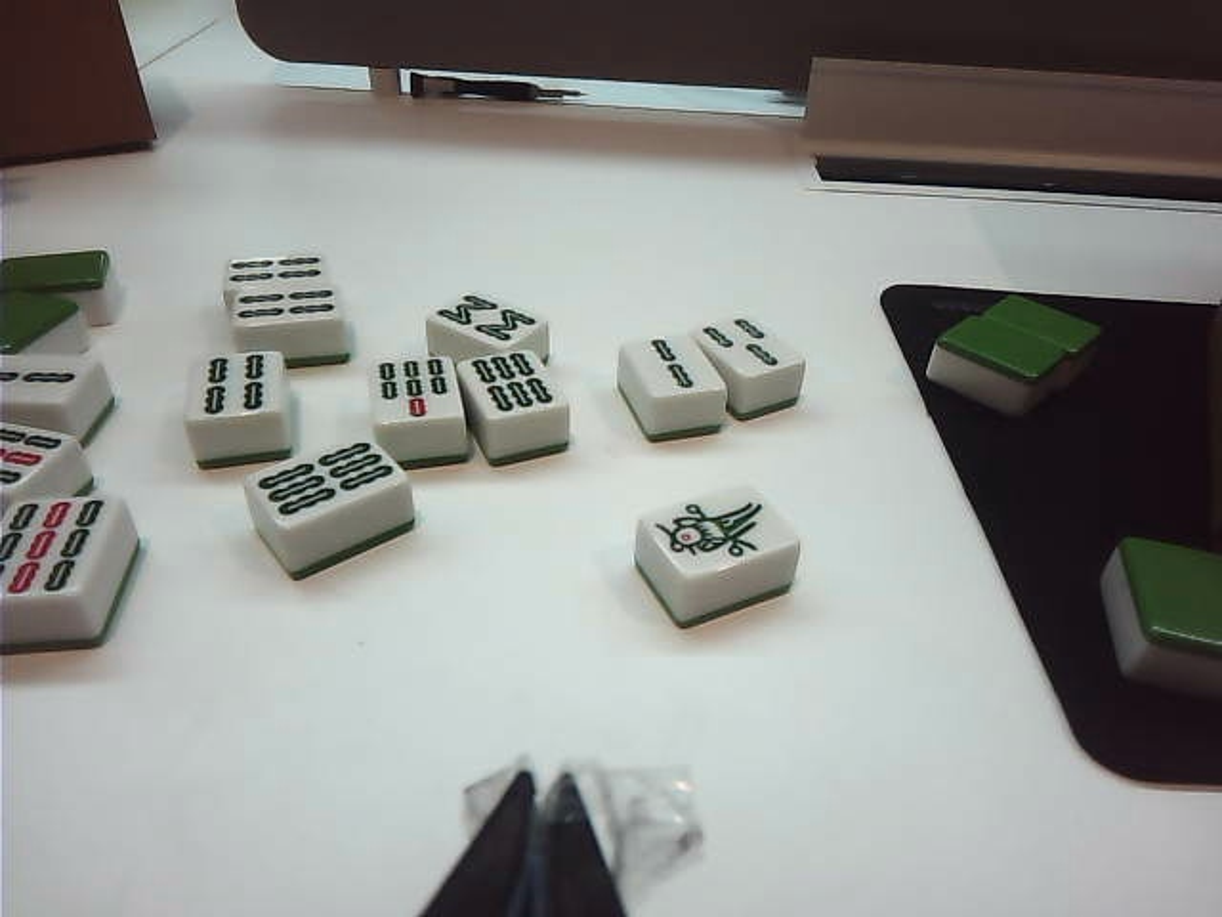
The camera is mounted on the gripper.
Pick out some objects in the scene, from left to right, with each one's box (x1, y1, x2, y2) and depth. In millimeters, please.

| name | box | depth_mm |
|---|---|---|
| white mahjong tile | [0, 497, 139, 653] | 245 |
| white mahjong tile | [0, 353, 115, 445] | 312 |
| white mahjong tile | [0, 422, 94, 508] | 279 |
| dark brown box | [0, 0, 157, 164] | 520 |
| white mahjong tile | [0, 290, 90, 355] | 349 |
| white mahjong tile | [0, 250, 122, 325] | 379 |
| white mahjong tile | [185, 352, 292, 468] | 307 |
| white mahjong tile | [221, 254, 327, 308] | 391 |
| white mahjong tile | [229, 283, 349, 367] | 361 |
| white mahjong tile | [244, 441, 414, 579] | 268 |
| white mahjong tile | [369, 355, 470, 468] | 311 |
| black pen | [411, 73, 582, 101] | 685 |
| white mahjong tile | [426, 294, 550, 361] | 364 |
| white mahjong tile | [456, 352, 569, 466] | 316 |
| white mahjong tile | [617, 336, 727, 441] | 334 |
| white mahjong tile | [634, 487, 800, 627] | 261 |
| white mahjong tile | [693, 317, 806, 420] | 348 |
| black mouse pad | [882, 287, 1222, 785] | 350 |
| white mahjong tile | [1100, 537, 1222, 699] | 253 |

